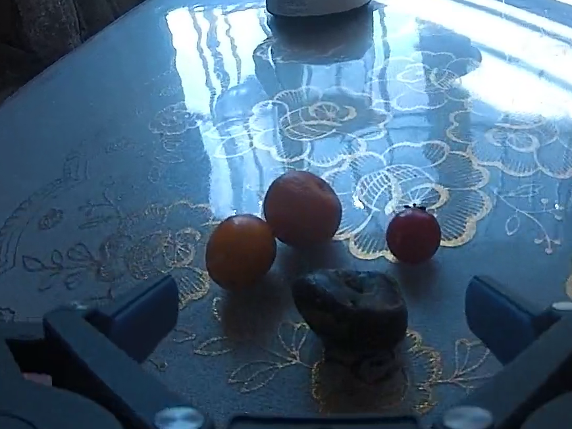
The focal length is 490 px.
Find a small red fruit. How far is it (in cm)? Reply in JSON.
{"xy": [413, 234], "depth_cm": 23.7}
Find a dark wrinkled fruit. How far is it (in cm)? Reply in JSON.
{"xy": [351, 306], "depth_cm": 18.9}
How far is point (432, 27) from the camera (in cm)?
51.2
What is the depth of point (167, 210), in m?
0.304
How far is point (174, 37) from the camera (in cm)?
58.3
